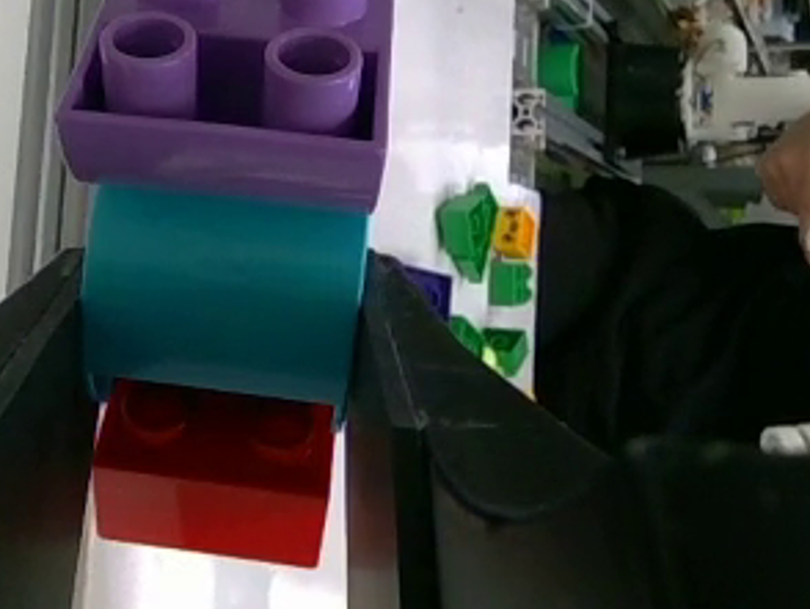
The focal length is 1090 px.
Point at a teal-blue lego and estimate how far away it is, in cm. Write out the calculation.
Location: (208, 290)
Opposite edges: (83, 289), (357, 317)
Apparent size = sqrt((357 - 83)^2 + (317 - 289)^2) = 275 px
Physical size: about 3.1 cm
Depth = focal length * physical size / apparent size = 1090 * 3.1 / 275 = 12.3 cm
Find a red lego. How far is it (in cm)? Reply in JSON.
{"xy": [202, 469], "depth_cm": 14.0}
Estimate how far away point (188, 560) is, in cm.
44.9
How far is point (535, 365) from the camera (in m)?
0.964
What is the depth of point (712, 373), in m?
0.940
